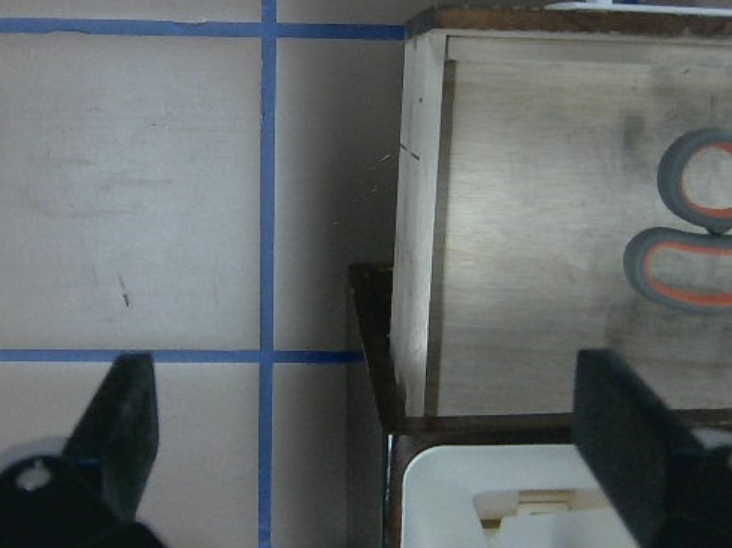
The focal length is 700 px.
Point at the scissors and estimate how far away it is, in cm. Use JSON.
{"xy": [707, 242], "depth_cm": 37.2}
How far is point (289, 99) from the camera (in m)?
0.473
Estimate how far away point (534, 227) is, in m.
0.367
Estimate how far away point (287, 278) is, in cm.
50.2
